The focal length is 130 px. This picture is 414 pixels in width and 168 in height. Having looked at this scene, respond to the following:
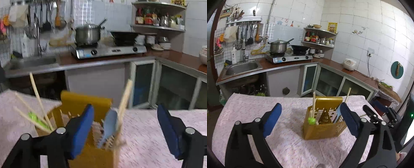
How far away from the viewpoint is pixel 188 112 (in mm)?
411

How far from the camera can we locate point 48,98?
1355 millimetres

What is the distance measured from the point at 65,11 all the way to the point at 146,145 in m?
1.452

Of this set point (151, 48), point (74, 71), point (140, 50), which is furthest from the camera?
point (151, 48)

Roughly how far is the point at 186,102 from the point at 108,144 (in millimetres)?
1123

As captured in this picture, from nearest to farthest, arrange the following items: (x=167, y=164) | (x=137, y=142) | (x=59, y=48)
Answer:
(x=167, y=164), (x=137, y=142), (x=59, y=48)

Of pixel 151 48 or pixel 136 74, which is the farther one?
pixel 151 48

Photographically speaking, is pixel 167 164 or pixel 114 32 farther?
pixel 114 32

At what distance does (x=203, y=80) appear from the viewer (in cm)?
80.9

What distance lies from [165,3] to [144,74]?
3.110 ft

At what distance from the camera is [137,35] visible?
125.2 cm

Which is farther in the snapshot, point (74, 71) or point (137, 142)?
point (74, 71)

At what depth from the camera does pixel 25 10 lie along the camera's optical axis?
96.3cm

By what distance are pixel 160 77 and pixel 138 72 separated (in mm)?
284

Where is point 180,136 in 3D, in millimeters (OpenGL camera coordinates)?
(48, -35, -68)

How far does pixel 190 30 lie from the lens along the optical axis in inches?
51.15

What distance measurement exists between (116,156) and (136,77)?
1.142 metres

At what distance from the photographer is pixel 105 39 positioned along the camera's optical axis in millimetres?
1556

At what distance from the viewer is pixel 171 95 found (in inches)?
48.44

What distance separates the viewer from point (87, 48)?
107.1 cm

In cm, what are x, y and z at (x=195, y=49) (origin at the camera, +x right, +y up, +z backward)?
(115.1, 42.7, -130.6)

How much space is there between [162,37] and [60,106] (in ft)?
5.789

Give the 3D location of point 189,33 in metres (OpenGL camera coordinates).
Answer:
(1.102, 0.653, -1.323)
